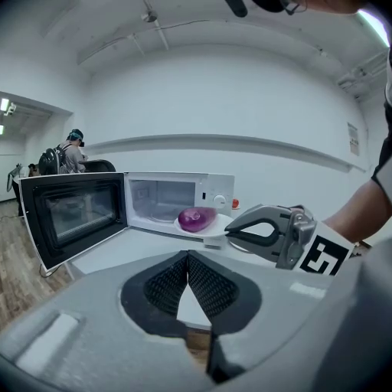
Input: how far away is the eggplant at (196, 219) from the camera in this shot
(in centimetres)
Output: Somewhere near 20.1 cm.
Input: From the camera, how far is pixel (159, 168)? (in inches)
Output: It's about 61.1 in away.
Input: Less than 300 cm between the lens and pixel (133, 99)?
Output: Yes
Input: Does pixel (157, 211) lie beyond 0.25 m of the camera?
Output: Yes
